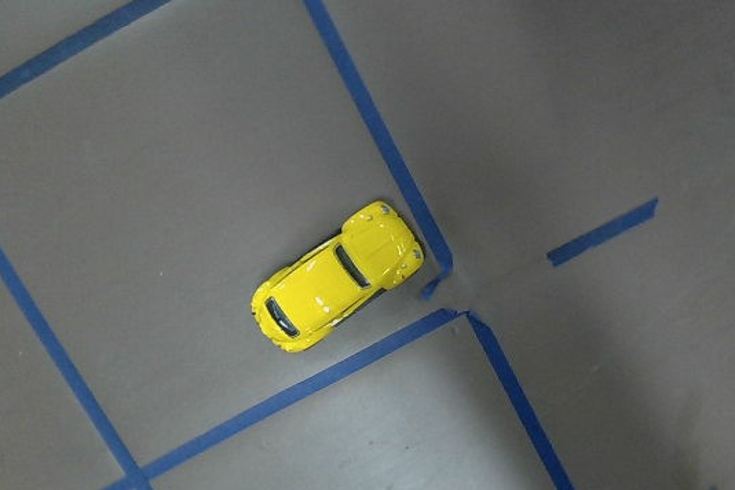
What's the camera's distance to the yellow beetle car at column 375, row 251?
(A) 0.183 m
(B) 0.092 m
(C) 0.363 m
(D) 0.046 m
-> C
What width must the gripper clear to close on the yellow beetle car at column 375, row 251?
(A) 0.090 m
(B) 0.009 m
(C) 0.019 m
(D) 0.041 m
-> D
